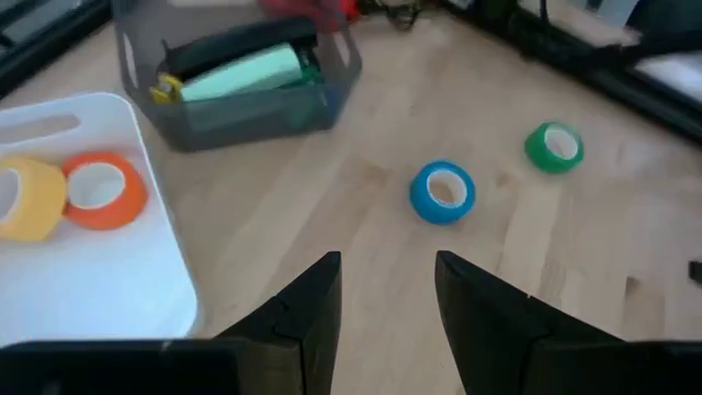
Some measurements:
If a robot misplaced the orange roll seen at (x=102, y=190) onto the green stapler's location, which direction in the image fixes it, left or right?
left
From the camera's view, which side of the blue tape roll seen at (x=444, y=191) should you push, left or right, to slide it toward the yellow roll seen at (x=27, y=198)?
right
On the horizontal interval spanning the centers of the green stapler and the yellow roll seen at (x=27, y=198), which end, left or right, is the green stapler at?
right
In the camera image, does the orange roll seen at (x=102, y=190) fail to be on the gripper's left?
no
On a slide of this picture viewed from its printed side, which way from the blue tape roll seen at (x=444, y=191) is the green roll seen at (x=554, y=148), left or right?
right
